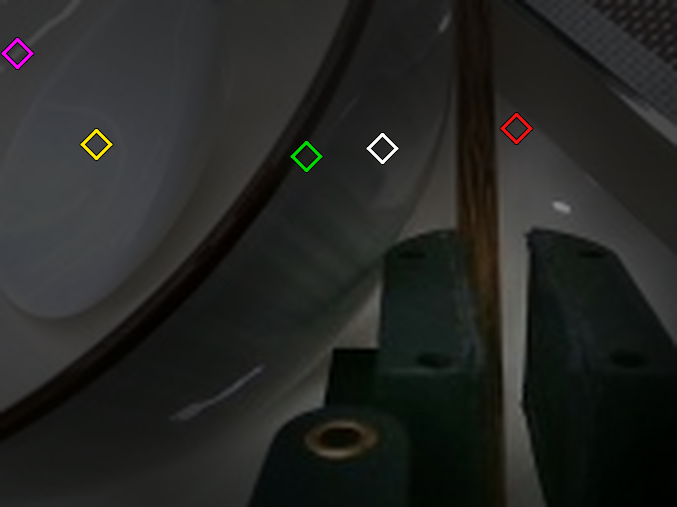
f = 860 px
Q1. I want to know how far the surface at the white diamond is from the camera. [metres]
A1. 0.085 meters

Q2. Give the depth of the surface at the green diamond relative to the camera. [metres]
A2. 0.073 meters

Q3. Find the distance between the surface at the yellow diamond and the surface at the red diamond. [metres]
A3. 0.067 meters

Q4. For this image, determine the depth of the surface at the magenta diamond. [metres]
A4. 0.144 meters

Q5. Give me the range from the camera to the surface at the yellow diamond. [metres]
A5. 0.136 meters

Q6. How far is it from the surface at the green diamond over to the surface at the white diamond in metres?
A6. 0.014 meters

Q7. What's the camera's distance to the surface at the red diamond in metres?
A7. 0.141 meters

